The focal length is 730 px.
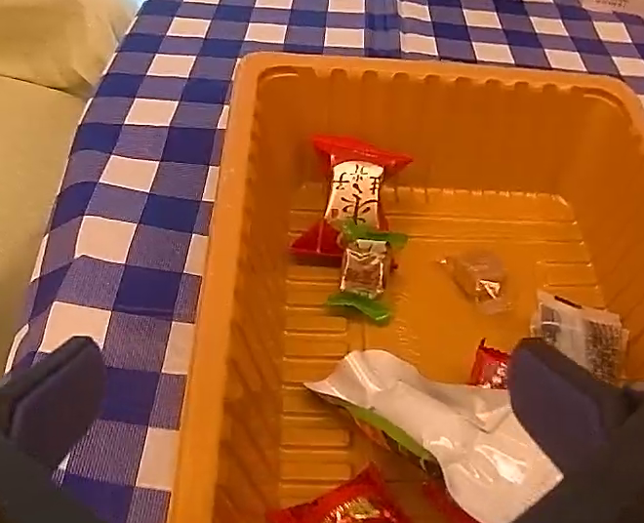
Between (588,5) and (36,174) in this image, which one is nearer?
(588,5)

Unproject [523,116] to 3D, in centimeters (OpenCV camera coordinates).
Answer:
(10.7, -7.5, 37.1)

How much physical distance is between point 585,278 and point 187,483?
9.38 inches

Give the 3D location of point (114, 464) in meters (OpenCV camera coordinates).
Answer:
(-0.081, 0.082, 0.272)

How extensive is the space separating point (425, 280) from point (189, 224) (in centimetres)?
12.0

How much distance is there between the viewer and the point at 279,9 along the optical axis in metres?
0.527

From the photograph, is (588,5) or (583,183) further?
(588,5)

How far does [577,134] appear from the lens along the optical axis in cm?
37.6

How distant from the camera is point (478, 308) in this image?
13.23 inches

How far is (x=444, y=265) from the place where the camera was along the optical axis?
0.356 m

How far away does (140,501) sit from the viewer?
0.861ft

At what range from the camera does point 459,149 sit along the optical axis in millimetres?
381

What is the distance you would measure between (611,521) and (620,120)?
1.089 ft

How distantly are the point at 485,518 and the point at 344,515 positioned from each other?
0.051 meters

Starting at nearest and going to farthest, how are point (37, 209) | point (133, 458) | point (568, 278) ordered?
point (133, 458) < point (568, 278) < point (37, 209)

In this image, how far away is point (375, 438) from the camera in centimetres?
26.7

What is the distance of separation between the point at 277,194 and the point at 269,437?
0.405 feet

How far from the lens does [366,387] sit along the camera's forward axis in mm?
286

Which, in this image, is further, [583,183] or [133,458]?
[583,183]

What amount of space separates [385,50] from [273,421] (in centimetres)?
30.0

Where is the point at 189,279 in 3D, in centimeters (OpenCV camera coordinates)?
(-6.2, 0.9, 33.7)

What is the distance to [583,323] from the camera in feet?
1.007

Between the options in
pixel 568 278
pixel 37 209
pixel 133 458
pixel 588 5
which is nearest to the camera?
pixel 133 458
